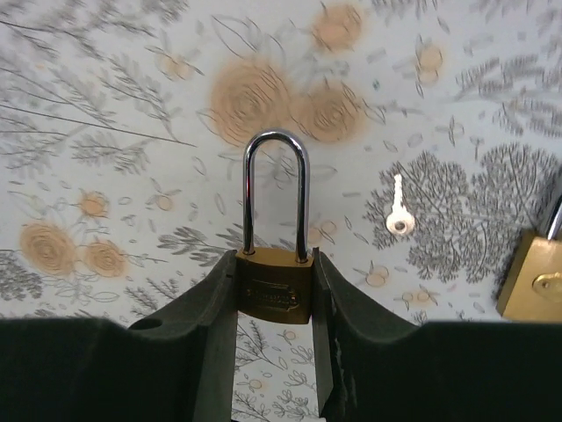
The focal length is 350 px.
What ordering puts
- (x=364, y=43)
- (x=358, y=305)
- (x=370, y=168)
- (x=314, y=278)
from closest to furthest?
(x=358, y=305), (x=314, y=278), (x=364, y=43), (x=370, y=168)

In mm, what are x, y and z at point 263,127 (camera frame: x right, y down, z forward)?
(-9, -46, 180)

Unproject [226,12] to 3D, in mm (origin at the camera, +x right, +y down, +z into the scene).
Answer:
(-26, -96, 162)

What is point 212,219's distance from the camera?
0.673 ft

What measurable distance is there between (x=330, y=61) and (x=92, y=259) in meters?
0.194

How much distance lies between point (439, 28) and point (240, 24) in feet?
0.299

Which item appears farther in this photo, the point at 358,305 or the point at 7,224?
the point at 7,224

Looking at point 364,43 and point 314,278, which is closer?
point 314,278

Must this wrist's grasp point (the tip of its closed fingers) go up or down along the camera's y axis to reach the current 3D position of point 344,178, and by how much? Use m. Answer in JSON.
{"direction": "up", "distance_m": 0.038}

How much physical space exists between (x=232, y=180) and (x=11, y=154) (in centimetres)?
13.9

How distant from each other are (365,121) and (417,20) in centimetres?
4.8

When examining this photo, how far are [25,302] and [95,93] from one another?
0.173m

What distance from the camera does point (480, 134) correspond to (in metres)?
0.166

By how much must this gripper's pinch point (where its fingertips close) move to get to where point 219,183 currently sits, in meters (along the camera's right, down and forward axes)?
(-0.033, -0.037, 0.047)

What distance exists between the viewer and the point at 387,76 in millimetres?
163

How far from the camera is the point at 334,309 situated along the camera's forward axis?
8.5 centimetres

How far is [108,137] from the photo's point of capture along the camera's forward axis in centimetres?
19.5

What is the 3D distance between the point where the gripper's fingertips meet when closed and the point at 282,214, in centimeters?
5.2

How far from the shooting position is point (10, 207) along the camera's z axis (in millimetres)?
223

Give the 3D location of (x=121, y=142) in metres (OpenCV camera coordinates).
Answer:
(-0.091, -0.041, 0.195)

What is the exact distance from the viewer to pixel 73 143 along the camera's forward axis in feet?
0.654

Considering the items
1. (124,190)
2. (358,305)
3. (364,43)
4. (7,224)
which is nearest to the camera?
(358,305)

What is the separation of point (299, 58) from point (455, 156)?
91mm

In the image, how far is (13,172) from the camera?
213 millimetres

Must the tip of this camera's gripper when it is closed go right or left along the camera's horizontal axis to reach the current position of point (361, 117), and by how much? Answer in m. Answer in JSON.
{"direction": "right", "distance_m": 0.041}

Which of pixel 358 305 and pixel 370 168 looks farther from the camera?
pixel 370 168

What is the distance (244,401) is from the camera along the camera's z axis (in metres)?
0.061
